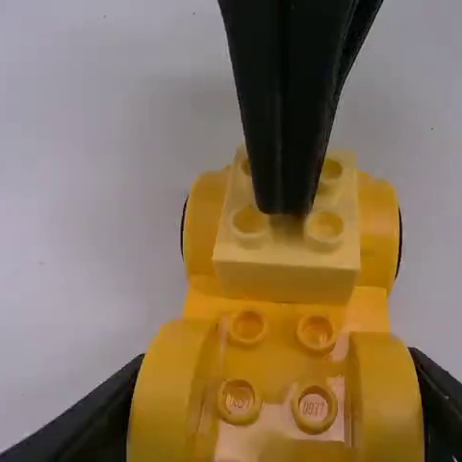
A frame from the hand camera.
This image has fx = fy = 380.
[request] What planar move lines the claw up with the small yellow block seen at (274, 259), no forward motion? Round it.
[reply] Left 0 centimeters, up 3 centimeters
[request] Checking: how far is the small yellow block from my camera right now? Round it.
[reply] 8 centimeters
